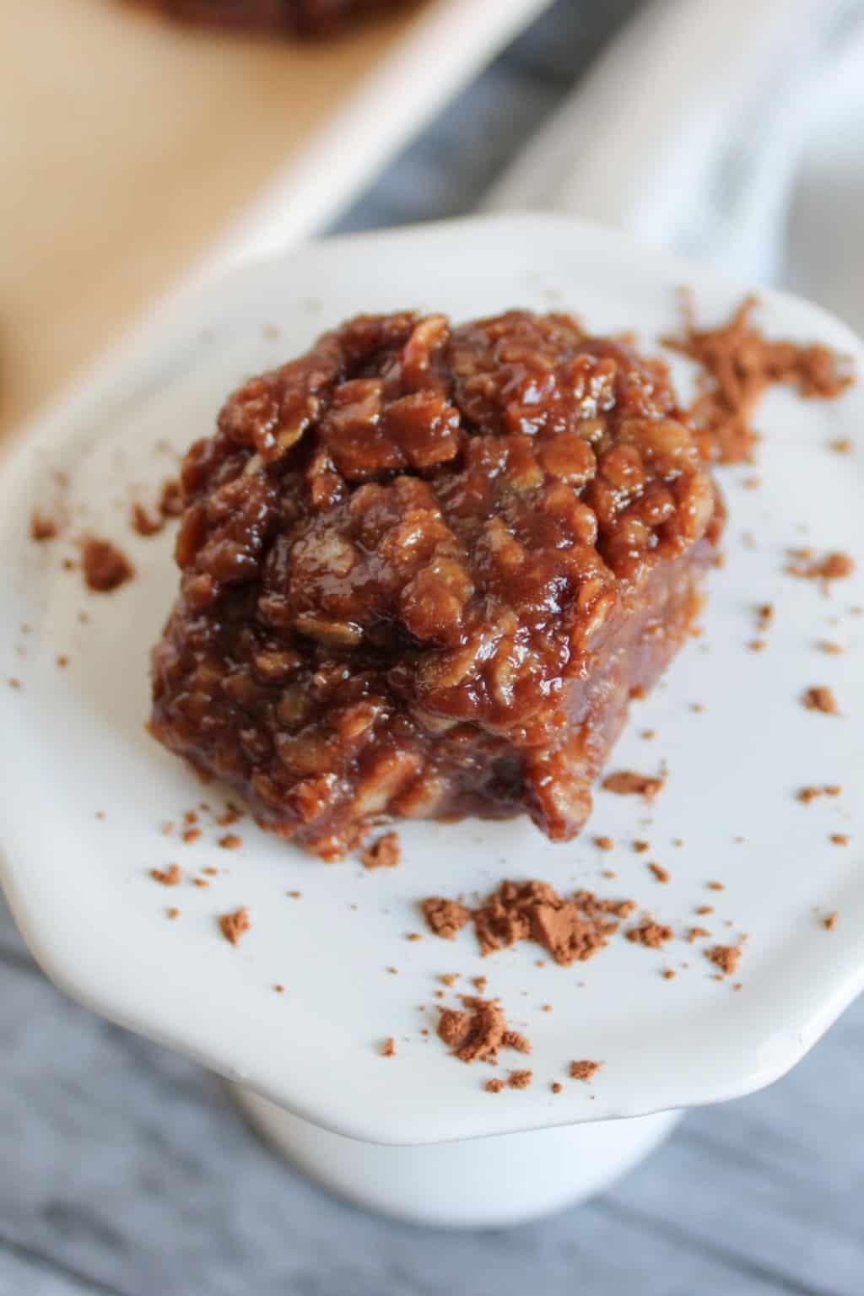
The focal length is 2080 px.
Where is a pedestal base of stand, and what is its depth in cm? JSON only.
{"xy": [462, 1167], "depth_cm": 26.4}
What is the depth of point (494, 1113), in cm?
21.9
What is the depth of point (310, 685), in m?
0.233
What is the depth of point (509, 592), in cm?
22.3
